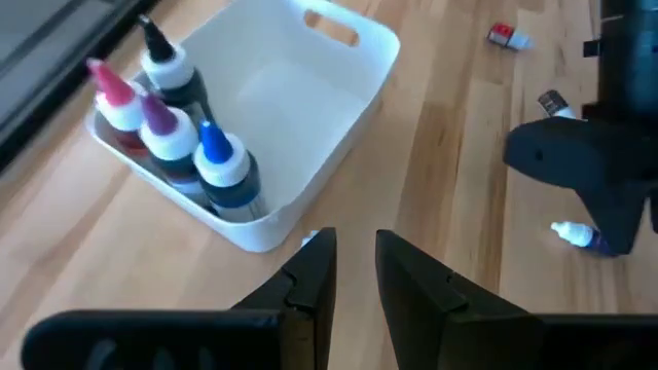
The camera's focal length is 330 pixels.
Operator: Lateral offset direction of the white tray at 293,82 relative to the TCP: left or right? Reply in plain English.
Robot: To reach the white tray at 293,82, the hand has to go left.
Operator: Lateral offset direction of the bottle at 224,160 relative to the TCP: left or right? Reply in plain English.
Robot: To reach the bottle at 224,160, the hand has to go left.
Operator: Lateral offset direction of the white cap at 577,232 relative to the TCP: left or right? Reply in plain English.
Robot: To reach the white cap at 577,232, the hand has to go right.
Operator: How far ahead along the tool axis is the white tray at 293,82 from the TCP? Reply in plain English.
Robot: Ignoring sideways offset, the white tray at 293,82 is ahead of the fingertips along the approach axis by 25.1 centimeters.
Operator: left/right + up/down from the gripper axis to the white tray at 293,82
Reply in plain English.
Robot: In the gripper's frame, pointing the fingers straight at the white tray at 293,82 calls for a shift of 4.9 centimeters left and 4.1 centimeters up.
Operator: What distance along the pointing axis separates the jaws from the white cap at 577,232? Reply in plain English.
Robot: The approach-axis offset between the TCP and the white cap at 577,232 is 13.9 centimeters.
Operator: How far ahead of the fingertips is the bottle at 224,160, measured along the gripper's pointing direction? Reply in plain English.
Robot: Only counting the approach direction, the bottle at 224,160 is forward of the fingertip plane by 7.2 centimeters.
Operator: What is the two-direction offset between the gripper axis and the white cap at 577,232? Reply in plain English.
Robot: The sideways and vertical offset from the gripper's axis to the white cap at 577,232 is 18.5 centimeters right and 6.7 centimeters down.
